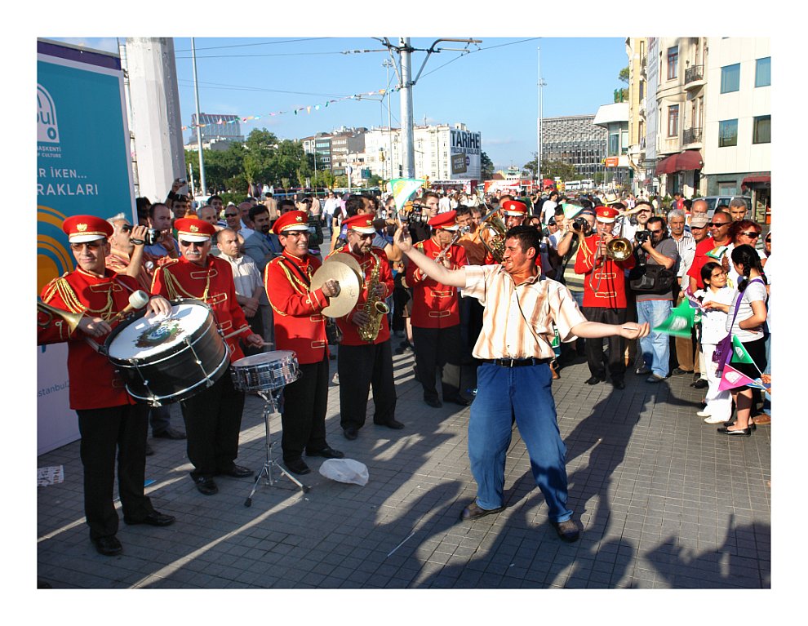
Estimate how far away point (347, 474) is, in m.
5.375
